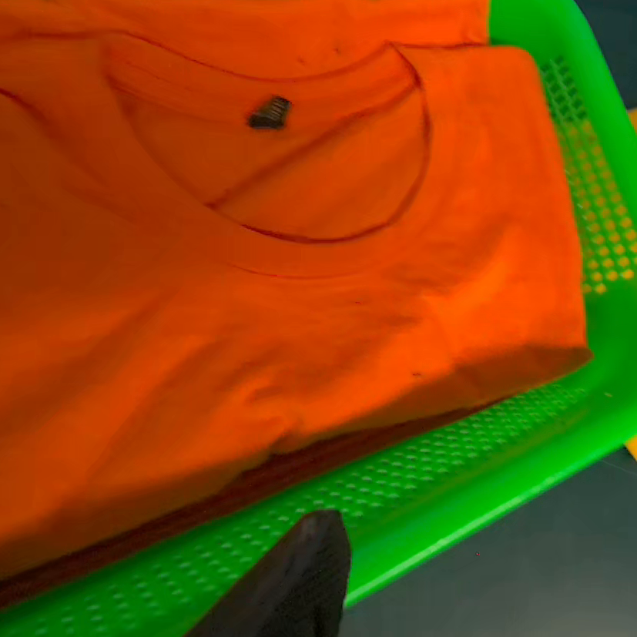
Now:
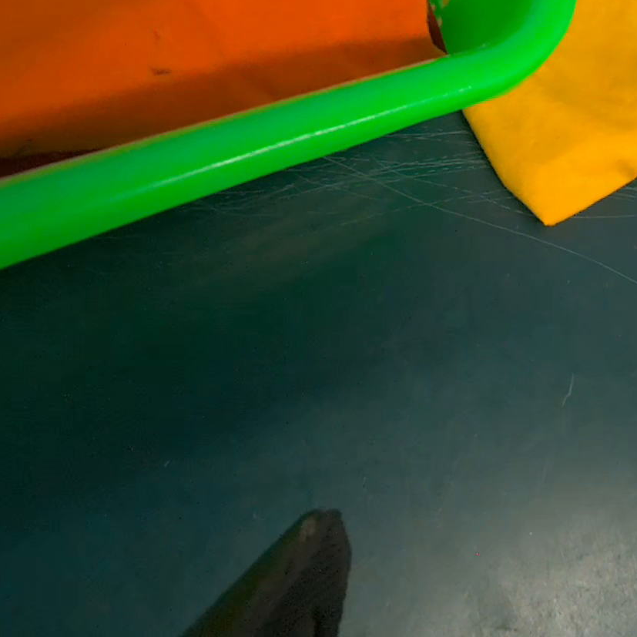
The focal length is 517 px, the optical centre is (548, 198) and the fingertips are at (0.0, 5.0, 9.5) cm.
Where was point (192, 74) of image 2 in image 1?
[434, 374]
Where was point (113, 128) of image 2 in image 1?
[388, 417]
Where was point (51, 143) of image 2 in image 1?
[350, 429]
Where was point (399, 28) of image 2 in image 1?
[565, 336]
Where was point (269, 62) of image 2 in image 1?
[479, 360]
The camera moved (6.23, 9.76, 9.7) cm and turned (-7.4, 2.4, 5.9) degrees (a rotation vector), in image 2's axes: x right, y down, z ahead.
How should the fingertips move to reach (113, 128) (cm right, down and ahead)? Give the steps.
Match in image 1: (388, 417)
Lens distortion: small
Corrected for the turn = (388, 417) rotated by (7.4, -2.4, -5.9) degrees = (391, 360)
Parallax in x = 391 - 113 = 278 px
Pixels from centre = 391 - 548 = -157 px
Depth = (focal length * move right - pixels from centre * move ahead) / parallax = (517 * 6.23 - (-157) * 9.7) / 278 = (3220.91 - (-1522.9)) / 278 = 4743.81 / 278 = 17.1 cm
Right of the camera = (x - centre x) * depth / focal length = (113 - 548) * 17.1 / 517 = -14.4 cm
Down from the camera = (y - centre y) * depth / focal length = (128 - 198) * 17.1 / 517 = -2.3 cm
Offset = (right, down, depth) - fingertips = (-14.4, -2.3, 17.1) - (0.0, 5.0, 9.5) = (-14.4, -7.3, 7.6) cm
Between the fingers? no
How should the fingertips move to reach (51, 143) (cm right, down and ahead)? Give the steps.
Match in image 1: (350, 429)
Lens distortion: small
Corrected for the turn = (350, 429) rotated by (7.4, -2.4, -5.9) degrees = (356, 375)
Parallax in x = 356 - 51 = 305 px
Pixels from centre = 356 - 548 = -192 px
Depth = (focal length * move right - pixels from centre * move ahead) / parallax = (517 * 6.23 - (-192) * 9.7) / 305 = (3220.91 - (-1862.4)) / 305 = 5083.31 / 305 = 16.7 cm
Right of the camera = (x - centre x) * depth / focal length = (51 - 548) * 16.7 / 517 = -16.1 cm
Down from the camera = (y - centre y) * depth / focal length = (143 - 198) * 16.7 / 517 = -1.8 cm
Offset = (right, down, depth) - fingertips = (-16.1, -1.8, 16.7) - (0.0, 5.0, 9.5) = (-16.1, -6.8, 7.2) cm
Between the fingers? no
